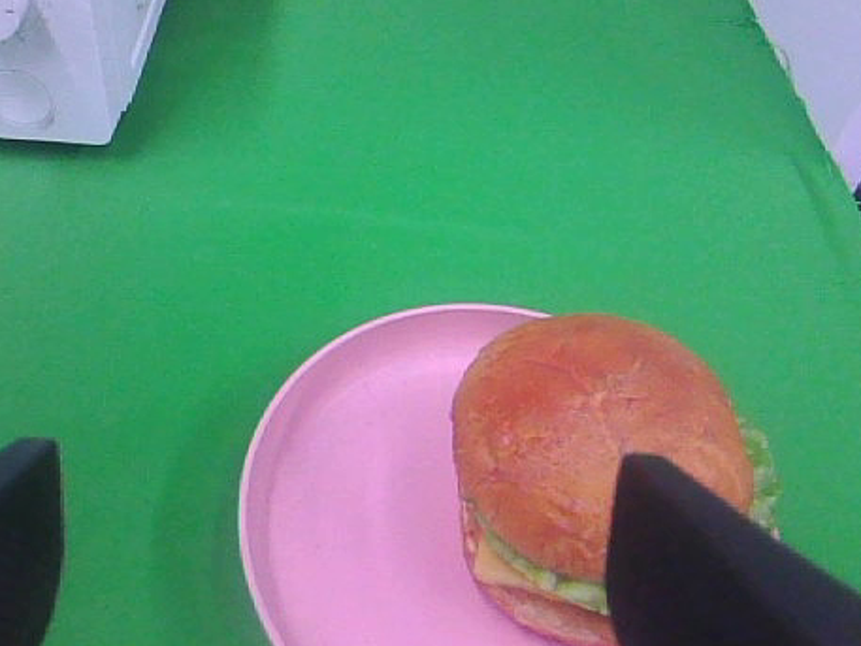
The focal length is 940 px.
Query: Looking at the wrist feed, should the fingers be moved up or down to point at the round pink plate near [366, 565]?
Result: down
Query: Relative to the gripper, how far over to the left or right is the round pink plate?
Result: right by 0.012m
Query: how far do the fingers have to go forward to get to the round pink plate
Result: approximately 0.201m
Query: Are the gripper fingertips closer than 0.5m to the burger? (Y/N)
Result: Y
